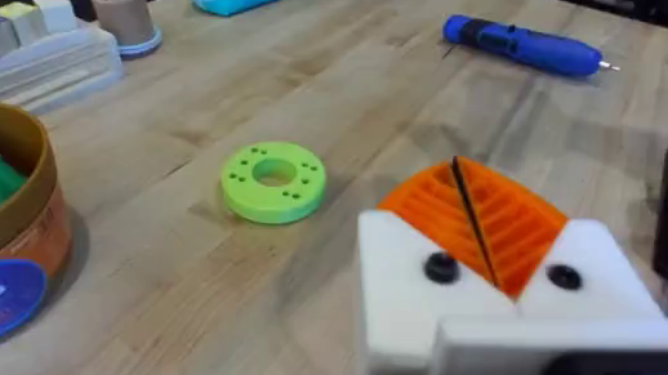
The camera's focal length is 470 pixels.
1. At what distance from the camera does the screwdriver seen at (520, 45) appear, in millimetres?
around 615 millimetres
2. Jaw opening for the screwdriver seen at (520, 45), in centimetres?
around 4 centimetres
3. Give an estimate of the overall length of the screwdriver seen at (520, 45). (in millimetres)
around 245 millimetres
